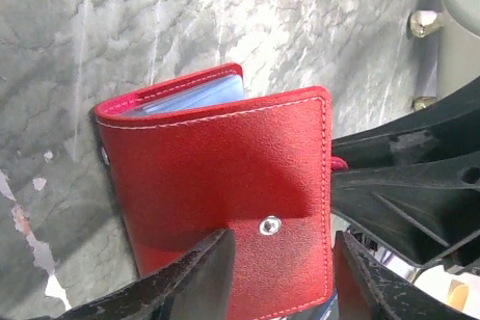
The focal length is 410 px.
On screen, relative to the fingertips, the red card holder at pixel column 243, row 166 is higher.
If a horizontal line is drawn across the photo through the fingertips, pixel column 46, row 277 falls below it.
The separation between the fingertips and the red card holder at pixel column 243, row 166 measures 0.035 m.
